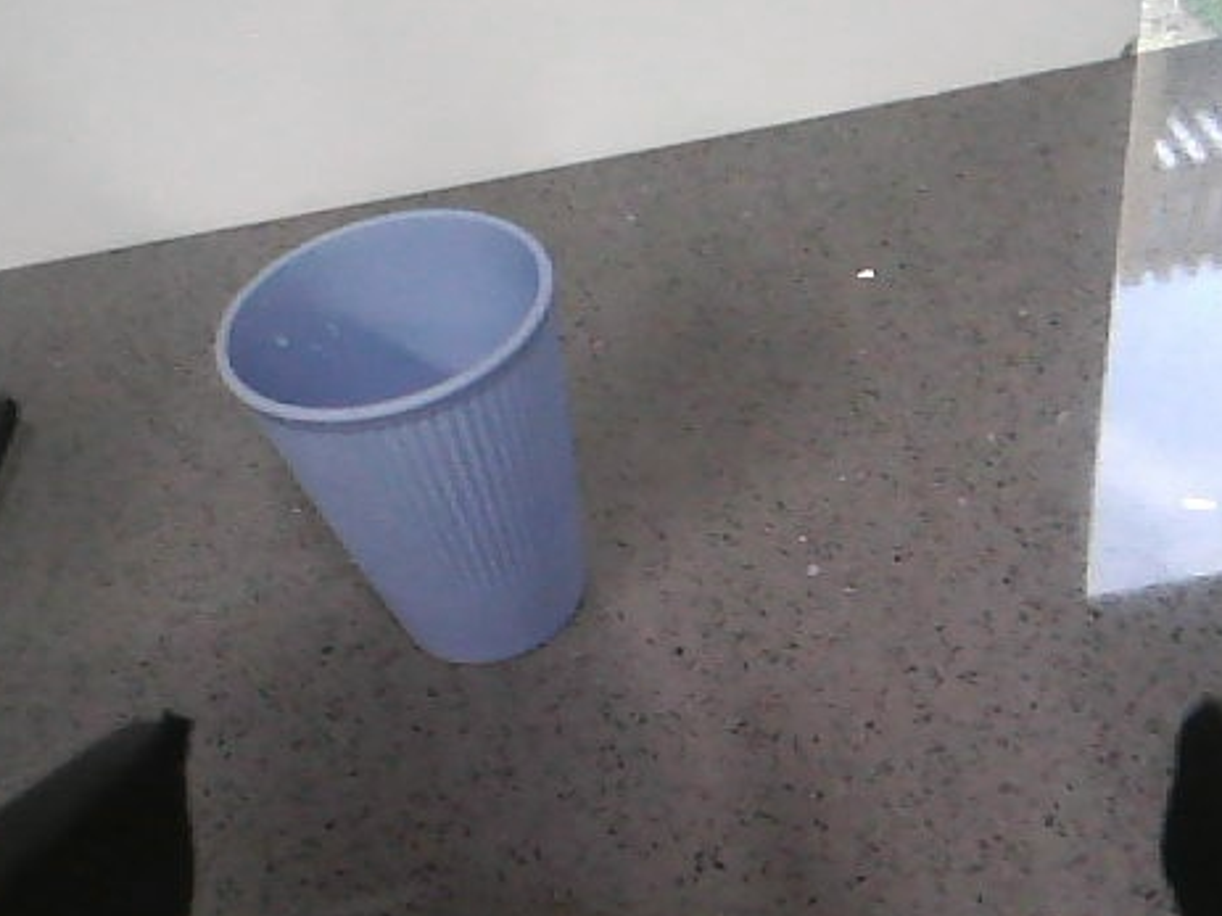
What's the grasp width for the light blue ribbed cup, in centimetres? Format: JSON
Answer: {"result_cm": 7.0}
Check the length of the light blue ribbed cup. Give it in centimetres. Format: JSON
Answer: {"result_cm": 11.8}
How far does the camera sit from the light blue ribbed cup, in centimetres? Format: JSON
Answer: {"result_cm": 35.1}
